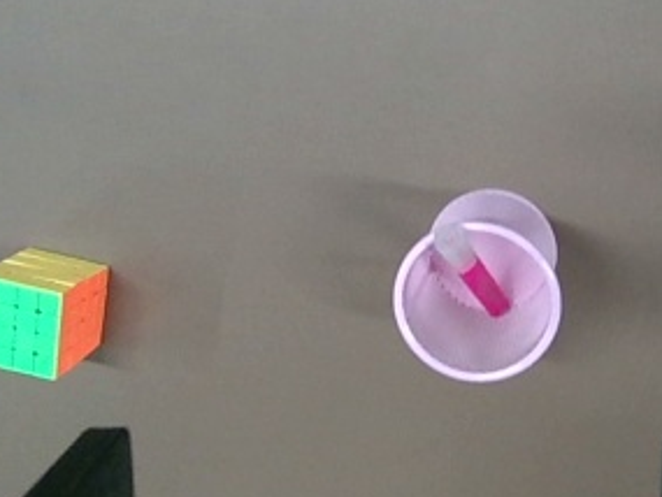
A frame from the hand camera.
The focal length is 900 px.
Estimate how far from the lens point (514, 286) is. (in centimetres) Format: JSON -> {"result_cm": 56.7}
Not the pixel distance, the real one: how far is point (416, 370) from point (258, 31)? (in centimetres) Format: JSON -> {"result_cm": 24.5}
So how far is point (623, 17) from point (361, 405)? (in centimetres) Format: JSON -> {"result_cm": 31.0}
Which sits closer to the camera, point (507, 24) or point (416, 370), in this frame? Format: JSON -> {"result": "point (507, 24)"}
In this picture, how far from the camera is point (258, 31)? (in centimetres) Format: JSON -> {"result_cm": 57.1}
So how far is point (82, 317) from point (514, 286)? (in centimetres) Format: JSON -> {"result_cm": 28.3}
